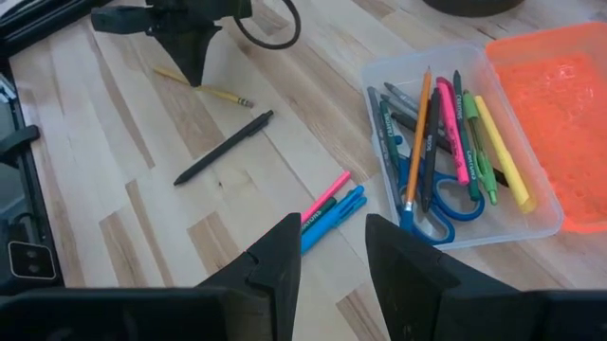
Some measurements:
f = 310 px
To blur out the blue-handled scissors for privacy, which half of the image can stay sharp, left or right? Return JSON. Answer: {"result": "left"}
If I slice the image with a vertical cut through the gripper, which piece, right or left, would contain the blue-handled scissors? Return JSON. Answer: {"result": "right"}
